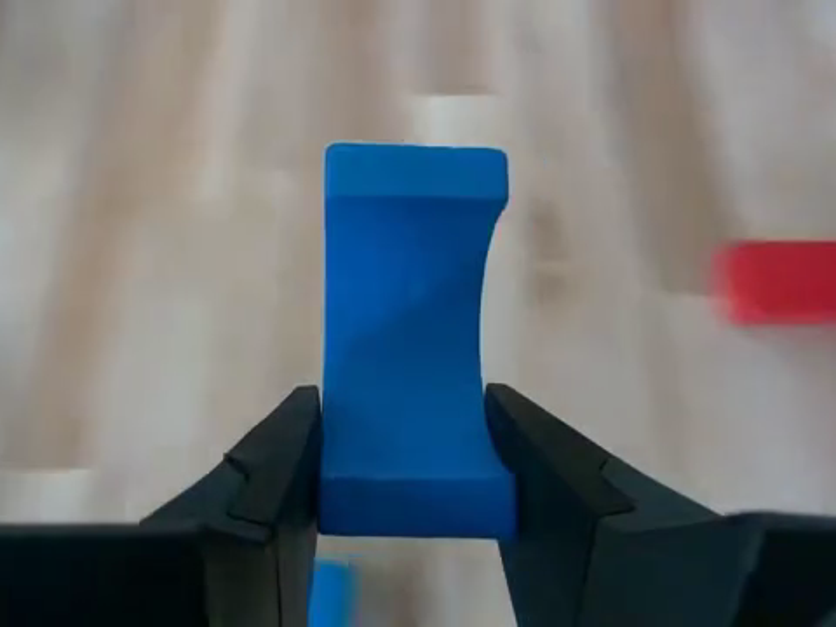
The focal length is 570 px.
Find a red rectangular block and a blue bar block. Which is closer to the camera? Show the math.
Red rectangular block: pixel (791, 281), depth ≈ 20.9 cm
Blue bar block: pixel (415, 478), depth ≈ 8.1 cm
Depths: 8.1 < 20.9
Answer: blue bar block
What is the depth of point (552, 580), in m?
0.072
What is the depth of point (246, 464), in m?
0.073
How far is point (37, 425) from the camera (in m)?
0.223
